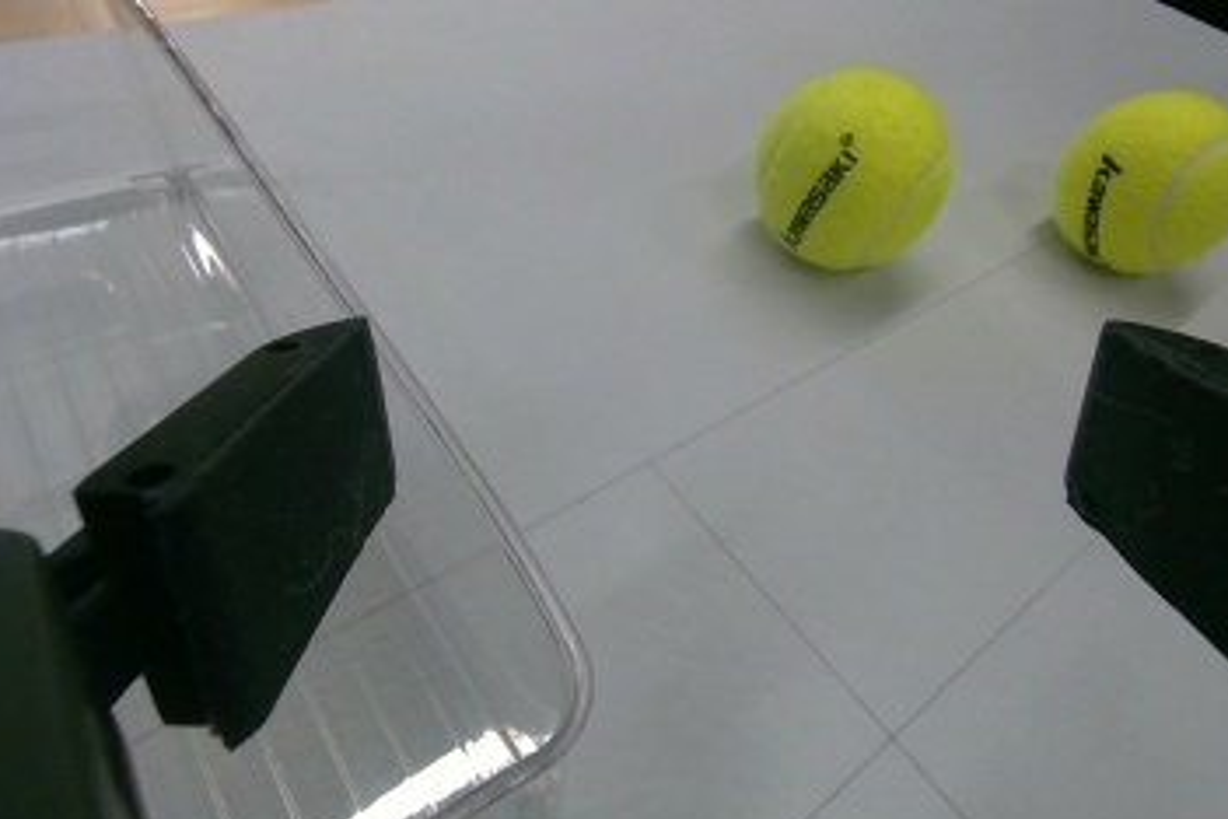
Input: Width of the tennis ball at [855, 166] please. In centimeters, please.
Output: Roughly 6.2 cm
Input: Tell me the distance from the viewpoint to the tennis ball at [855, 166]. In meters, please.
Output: Roughly 0.232 m
